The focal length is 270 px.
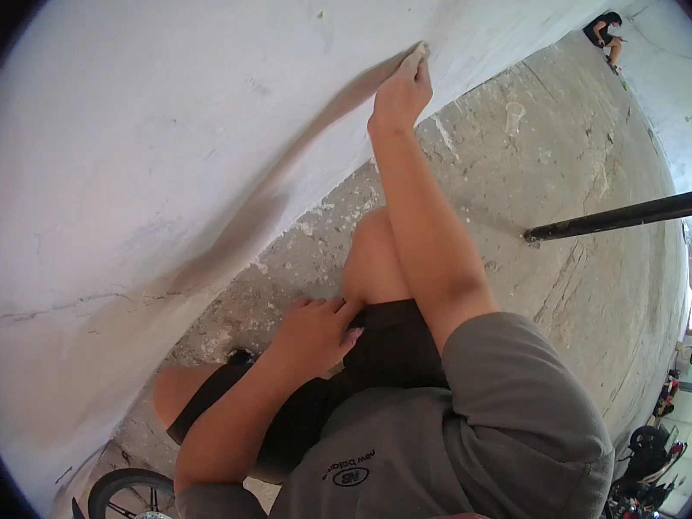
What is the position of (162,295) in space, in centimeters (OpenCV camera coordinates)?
(-28.1, 5.3, 33.4)

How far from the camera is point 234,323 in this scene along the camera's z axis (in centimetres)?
68.4

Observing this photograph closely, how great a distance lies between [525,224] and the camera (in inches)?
33.23

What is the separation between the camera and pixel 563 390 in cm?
12.6

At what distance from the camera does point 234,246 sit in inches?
18.44

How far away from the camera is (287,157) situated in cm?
33.2

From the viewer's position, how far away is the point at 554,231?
0.676 metres

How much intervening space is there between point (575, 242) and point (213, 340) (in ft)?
4.960

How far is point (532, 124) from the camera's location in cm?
91.1

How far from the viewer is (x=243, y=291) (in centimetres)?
68.9

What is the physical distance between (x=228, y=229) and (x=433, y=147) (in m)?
0.719

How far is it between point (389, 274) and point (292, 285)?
1.385 feet

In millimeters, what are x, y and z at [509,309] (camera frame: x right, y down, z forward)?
(586, 178, 821)

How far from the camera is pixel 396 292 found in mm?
345

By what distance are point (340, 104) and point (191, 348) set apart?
28.39 inches

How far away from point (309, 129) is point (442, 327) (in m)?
0.288

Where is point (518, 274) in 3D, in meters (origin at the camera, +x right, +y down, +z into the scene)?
(0.634, 0.056, 0.835)
